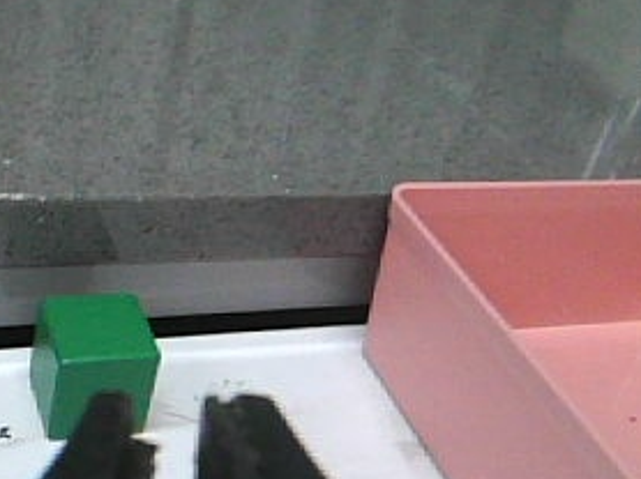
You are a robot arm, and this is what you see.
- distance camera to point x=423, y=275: 572 millimeters
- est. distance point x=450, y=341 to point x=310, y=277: 106 millimeters
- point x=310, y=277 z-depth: 628 millimeters
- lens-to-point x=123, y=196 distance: 539 millimeters
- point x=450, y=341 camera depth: 552 millimeters
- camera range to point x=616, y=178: 695 millimeters
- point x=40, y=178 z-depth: 533 millimeters
